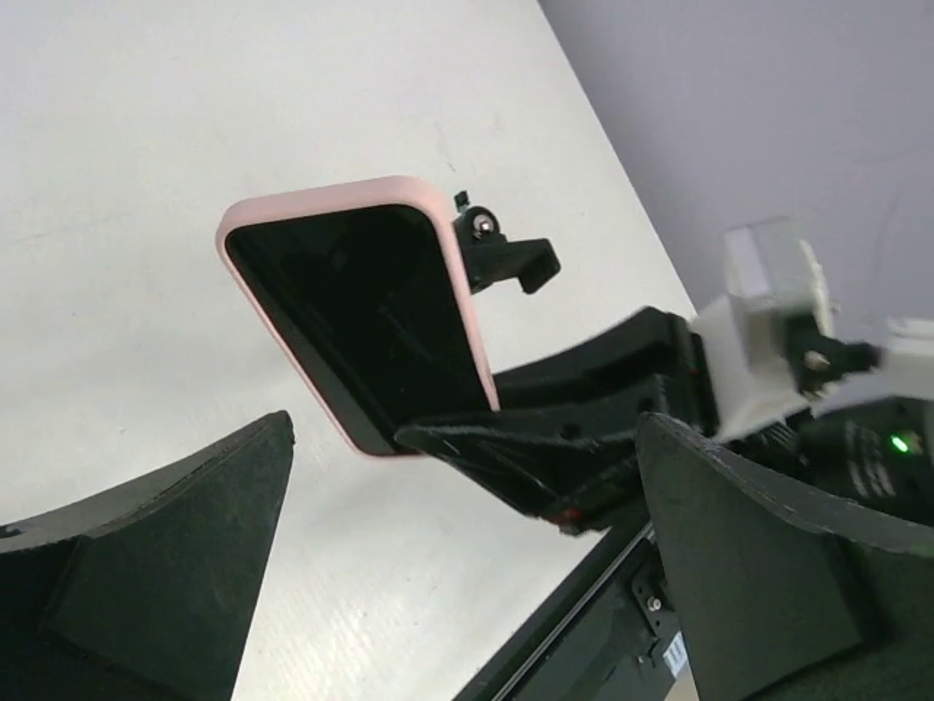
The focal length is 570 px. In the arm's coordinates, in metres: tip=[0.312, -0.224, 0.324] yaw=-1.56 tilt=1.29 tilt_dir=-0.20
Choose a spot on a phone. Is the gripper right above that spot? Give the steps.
Phone: at (348, 269)
Going straight down, the gripper lands at: (209, 506)
Offset right in the picture ≈ -0.019 m (measured in the arm's xy plane; from this camera angle, the point appears right of the landing spot)
Offset up in the picture ≈ 0.057 m
Picture right, in the arm's axes = (cos(yaw), sin(yaw)) = (cos(-1.56), sin(-1.56)) = (0.011, -1.000)
Picture up, in the arm's axes = (-sin(yaw), cos(yaw)) = (1.000, 0.011)
Move = offset right * picture right + offset up * picture up = -0.019 * (0.011, -1.000) + 0.057 * (1.000, 0.011) = (0.057, 0.020) m
New position = tip + move = (0.312, -0.224) + (0.057, 0.020) = (0.369, -0.204) m
Distance to move = sqrt(0.057^2 + 0.020^2) = 0.060 m
Lined up (within 0.02 m)? 0.060 >= 0.02, so no
